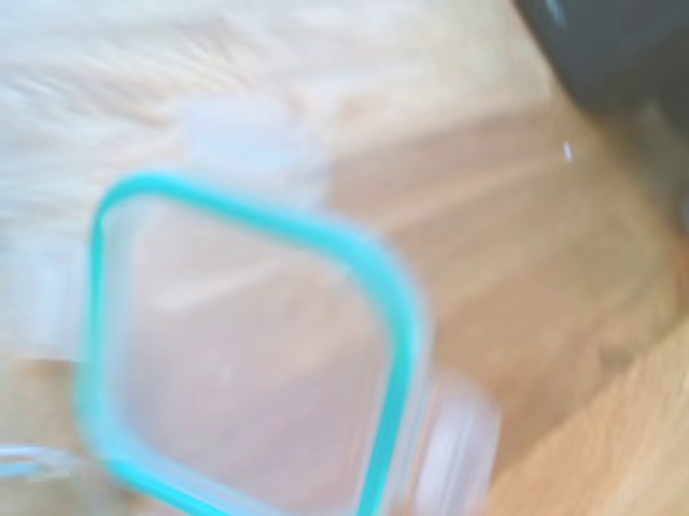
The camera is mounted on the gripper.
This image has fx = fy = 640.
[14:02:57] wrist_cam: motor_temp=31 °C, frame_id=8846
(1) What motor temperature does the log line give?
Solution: 31 °C
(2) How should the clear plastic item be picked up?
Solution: Grip it gently by its edge
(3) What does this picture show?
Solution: A blurry close view of a clear lid with a teal rim on a wooden surface, with a dark object in the upper right corner.
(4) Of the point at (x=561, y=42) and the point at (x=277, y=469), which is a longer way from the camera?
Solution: The more distant is the point at (x=561, y=42).
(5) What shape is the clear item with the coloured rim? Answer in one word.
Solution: Square
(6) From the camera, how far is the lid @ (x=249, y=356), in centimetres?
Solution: That's 31 centimetres.
